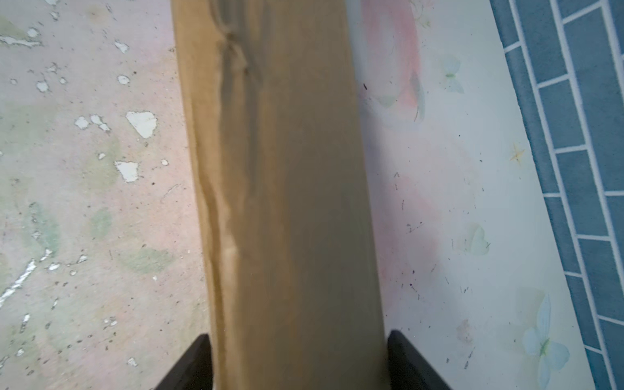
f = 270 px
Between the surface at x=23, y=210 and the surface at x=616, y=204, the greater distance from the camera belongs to the surface at x=616, y=204.
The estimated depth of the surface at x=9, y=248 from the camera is 16.4 cm.
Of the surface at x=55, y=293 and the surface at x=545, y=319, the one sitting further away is the surface at x=545, y=319.
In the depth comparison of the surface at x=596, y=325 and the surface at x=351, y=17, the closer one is the surface at x=351, y=17.
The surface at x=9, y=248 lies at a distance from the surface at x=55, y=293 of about 3.8 cm.
